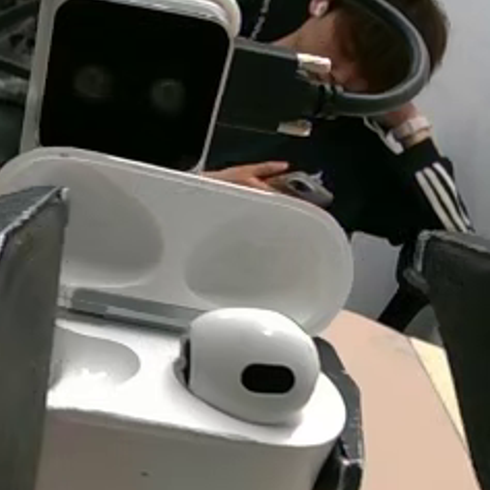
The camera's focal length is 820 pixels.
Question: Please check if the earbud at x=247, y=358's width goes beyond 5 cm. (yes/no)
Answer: No.

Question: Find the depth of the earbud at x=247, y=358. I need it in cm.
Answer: Roughly 12.5 cm.

